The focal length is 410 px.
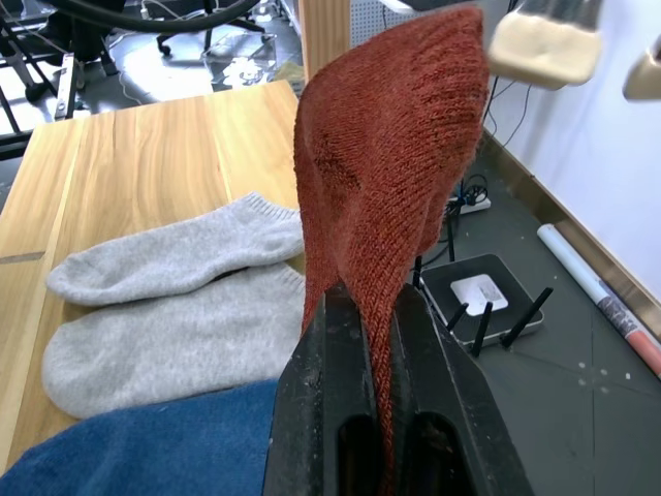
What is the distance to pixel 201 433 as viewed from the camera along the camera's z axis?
7.92 inches

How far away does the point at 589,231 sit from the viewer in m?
1.037

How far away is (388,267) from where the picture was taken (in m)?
0.072

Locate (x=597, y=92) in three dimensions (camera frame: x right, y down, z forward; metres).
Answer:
(0.615, -0.355, 0.918)

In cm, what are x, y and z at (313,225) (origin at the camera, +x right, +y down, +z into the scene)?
(-0.6, -0.6, 13.0)

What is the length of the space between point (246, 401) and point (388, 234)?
171 mm

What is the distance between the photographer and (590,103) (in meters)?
0.947

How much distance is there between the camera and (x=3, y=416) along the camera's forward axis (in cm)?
21.8

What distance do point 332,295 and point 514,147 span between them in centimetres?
135.7

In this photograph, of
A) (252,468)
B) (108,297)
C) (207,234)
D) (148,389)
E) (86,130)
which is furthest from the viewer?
(86,130)

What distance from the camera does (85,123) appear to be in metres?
0.450

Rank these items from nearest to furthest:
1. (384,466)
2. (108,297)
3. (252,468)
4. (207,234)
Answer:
(384,466)
(252,468)
(108,297)
(207,234)

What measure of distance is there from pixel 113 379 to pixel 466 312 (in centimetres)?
86.3

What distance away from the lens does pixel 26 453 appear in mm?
192

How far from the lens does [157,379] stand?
0.722ft

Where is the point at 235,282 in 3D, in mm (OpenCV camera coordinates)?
(-64, 24, 268)

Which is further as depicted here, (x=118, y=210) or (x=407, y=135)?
(x=118, y=210)

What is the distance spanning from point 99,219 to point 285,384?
332 millimetres

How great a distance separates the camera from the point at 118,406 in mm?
210

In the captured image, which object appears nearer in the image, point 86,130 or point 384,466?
point 384,466

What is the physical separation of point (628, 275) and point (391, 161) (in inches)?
43.66

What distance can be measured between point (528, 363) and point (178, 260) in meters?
0.869

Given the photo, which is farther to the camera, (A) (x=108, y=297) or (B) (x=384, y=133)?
(A) (x=108, y=297)
